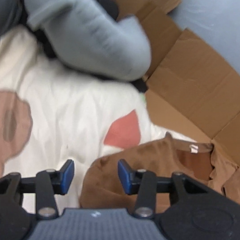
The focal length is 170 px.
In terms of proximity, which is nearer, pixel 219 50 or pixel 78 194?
pixel 78 194

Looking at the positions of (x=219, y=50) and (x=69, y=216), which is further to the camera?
(x=219, y=50)

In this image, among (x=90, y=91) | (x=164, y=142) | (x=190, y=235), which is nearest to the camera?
(x=190, y=235)

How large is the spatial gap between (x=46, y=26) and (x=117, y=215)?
0.678 ft

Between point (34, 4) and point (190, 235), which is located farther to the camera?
point (34, 4)

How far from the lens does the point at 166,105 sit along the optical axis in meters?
0.496

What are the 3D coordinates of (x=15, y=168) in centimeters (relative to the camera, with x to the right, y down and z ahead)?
(-11.5, 5.5, 15.1)

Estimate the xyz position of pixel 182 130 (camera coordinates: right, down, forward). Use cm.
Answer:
(18.6, 2.9, 46.0)

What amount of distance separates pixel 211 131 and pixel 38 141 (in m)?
0.536

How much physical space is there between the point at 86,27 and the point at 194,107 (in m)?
0.432

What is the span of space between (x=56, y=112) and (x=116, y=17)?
0.229 metres

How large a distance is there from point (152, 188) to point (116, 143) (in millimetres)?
139

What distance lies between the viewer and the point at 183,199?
0.066m

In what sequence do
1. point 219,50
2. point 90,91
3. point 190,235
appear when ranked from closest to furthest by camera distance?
point 190,235 → point 90,91 → point 219,50

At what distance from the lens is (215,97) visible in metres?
0.448

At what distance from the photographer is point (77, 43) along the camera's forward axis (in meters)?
0.182

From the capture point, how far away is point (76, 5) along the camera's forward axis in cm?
15.3

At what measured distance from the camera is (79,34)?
172mm

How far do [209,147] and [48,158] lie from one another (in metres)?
0.401

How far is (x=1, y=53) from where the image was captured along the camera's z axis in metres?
0.165

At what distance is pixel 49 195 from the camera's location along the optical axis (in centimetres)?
6.6

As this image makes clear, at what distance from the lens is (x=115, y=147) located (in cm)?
21.6

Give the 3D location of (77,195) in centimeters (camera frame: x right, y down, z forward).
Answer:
(-4.6, 8.5, 16.7)
